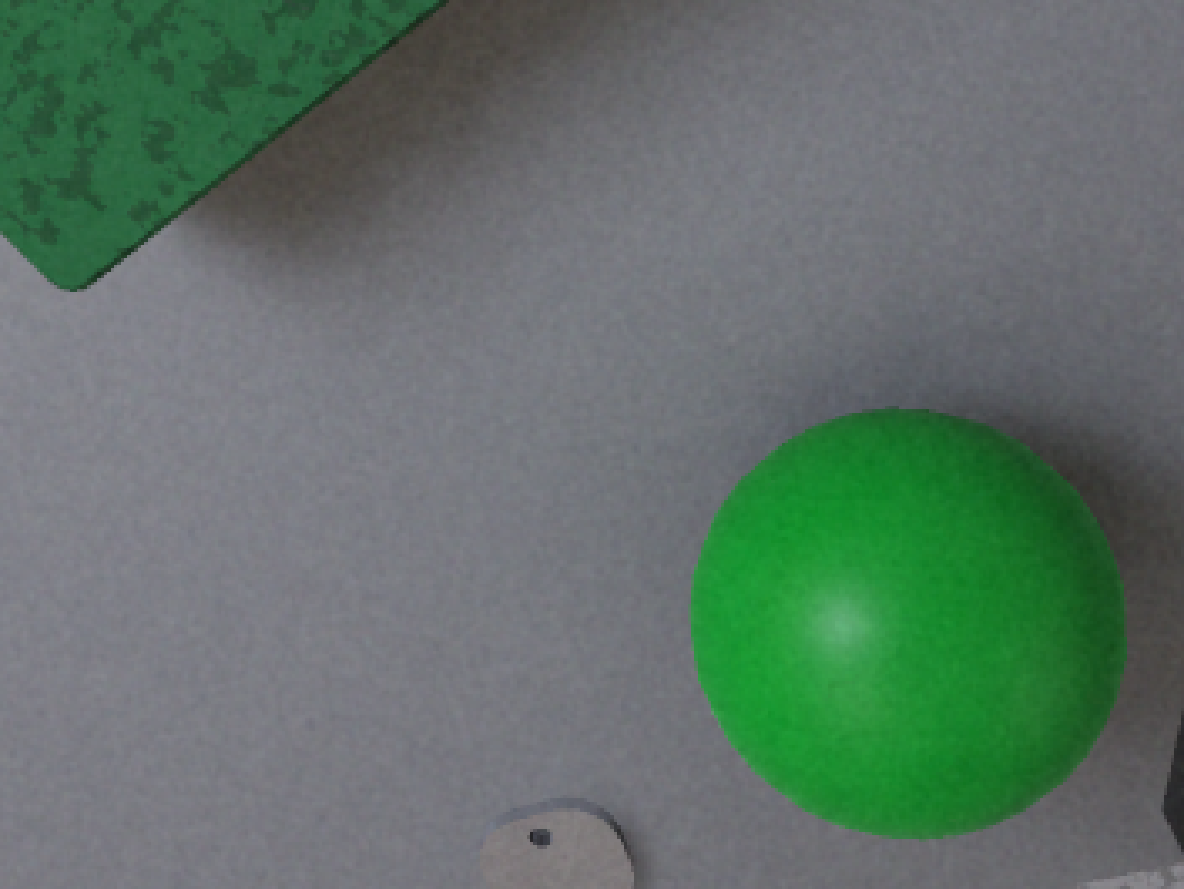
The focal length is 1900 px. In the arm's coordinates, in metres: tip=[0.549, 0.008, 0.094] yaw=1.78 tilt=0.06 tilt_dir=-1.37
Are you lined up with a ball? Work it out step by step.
Ball: pixel (907, 625)
Going straight down, the gripper lands at: (499, 48)
Offset right in the picture ≈ 0.050 m
Offset up in the picture ≈ -0.055 m
Picture right, in the arm's axes = (cos(yaw), sin(yaw)) = (cos(1.78), sin(1.78)) = (-0.208, 0.978)
Picture up, in the arm's axes = (-sin(yaw), cos(yaw)) = (-0.978, -0.208)
Move = offset right × picture right + offset up × picture up = 0.050 × (-0.208, 0.978) + (-0.055) × (-0.978, -0.208) = (0.043, 0.060) m
Goal = tip + move = (0.549, 0.008) + (0.043, 0.060) = (0.592, 0.068) m
Length of the move = √(0.043² + 0.060²) = 0.074 m
Lined up (within 0.02 m)? 0.074 ≥ 0.02, so no
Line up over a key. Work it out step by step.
Key: pixel (568, 887)
Going straight down, the gripper lands at: (499, 48)
Offset right in the picture ≈ 0.011 m
Offset up in the picture ≈ -0.144 m
Picture right, in the arm's axes = (cos(yaw), sin(yaw)) = (cos(1.78), sin(1.78)) = (-0.208, 0.978)
Picture up, in the arm's axes = (-sin(yaw), cos(yaw)) = (-0.978, -0.208)
Move = offset right × picture right + offset up × picture up = 0.011 × (-0.208, 0.978) + (-0.144) × (-0.978, -0.208) = (0.139, 0.041) m
Goal = tip + move = (0.549, 0.008) + (0.139, 0.041) = (0.688, 0.049) m
Length of the move = √(0.139² + 0.041²) = 0.145 m
Lined up already (within 0.02 m)? 0.145 ≥ 0.02, so no
